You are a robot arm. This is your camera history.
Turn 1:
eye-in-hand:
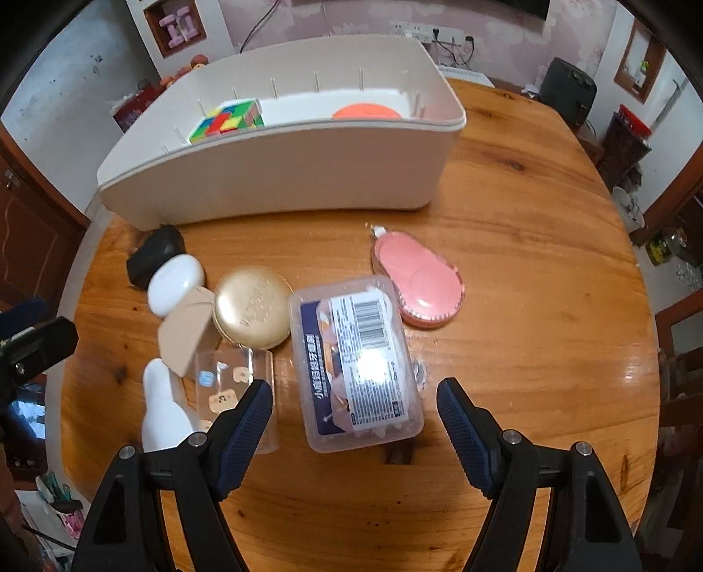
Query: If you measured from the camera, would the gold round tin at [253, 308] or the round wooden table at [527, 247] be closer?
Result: gold round tin
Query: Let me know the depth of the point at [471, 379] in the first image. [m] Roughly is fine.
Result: 0.15
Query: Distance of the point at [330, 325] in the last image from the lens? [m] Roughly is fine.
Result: 0.13
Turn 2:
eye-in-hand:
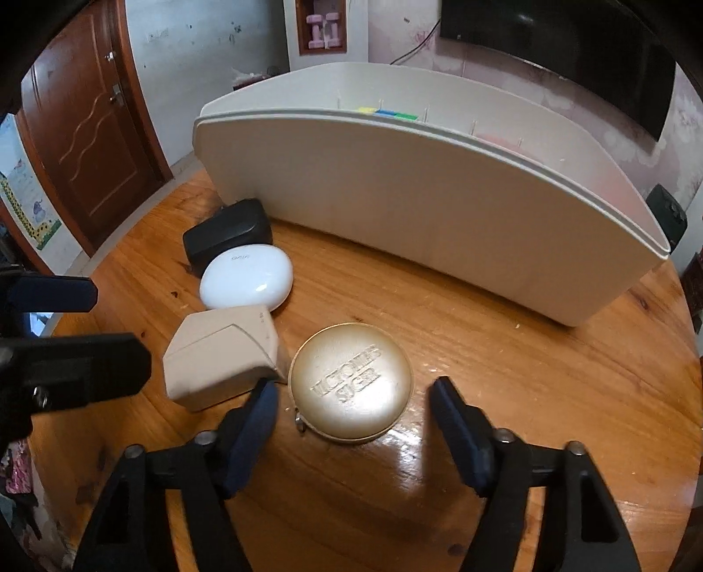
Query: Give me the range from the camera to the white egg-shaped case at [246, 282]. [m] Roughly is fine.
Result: 0.12
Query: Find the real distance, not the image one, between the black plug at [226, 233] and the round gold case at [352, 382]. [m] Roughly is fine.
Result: 0.11
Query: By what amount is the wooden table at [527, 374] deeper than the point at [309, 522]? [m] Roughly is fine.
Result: 0.03
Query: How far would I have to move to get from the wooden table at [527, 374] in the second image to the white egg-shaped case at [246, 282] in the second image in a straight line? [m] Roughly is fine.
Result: 0.15
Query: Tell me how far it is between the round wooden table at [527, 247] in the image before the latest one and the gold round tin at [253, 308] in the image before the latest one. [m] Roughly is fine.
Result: 0.21
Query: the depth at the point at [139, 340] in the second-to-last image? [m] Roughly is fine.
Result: 0.17
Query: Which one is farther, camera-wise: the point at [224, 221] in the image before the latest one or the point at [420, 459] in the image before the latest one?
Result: point at [224, 221] in the image before the latest one
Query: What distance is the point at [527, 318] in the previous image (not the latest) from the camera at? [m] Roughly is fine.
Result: 0.16
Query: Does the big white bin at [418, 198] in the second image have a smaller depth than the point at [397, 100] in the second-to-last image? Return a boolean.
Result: true
